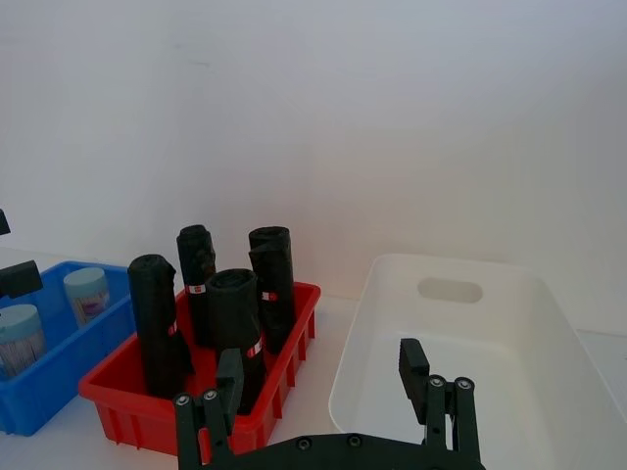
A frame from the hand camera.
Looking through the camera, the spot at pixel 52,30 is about 58.5 cm away.
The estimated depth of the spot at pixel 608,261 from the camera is 47.7 cm.
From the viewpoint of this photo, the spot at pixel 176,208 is 64.1 cm away.
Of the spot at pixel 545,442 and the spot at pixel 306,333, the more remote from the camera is the spot at pixel 306,333.
